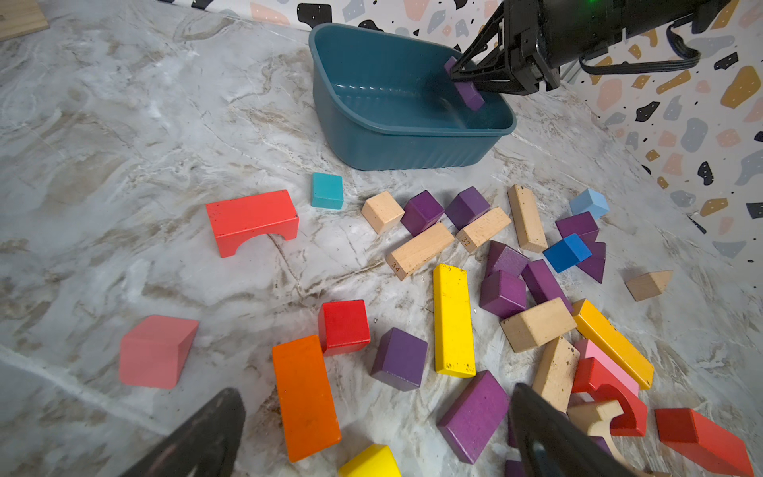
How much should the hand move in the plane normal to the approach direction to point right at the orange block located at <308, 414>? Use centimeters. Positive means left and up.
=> [3.9, -6.0]
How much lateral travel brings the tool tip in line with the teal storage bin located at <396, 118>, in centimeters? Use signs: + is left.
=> -2.3
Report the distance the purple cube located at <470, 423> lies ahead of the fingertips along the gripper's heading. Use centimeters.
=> 5.5
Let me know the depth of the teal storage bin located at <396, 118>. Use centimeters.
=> 35.1
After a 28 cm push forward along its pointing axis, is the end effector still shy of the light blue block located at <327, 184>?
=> nope
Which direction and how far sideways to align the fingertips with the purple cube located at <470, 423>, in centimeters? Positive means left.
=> -6.6
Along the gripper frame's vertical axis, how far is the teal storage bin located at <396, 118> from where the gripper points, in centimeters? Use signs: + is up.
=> 6.7
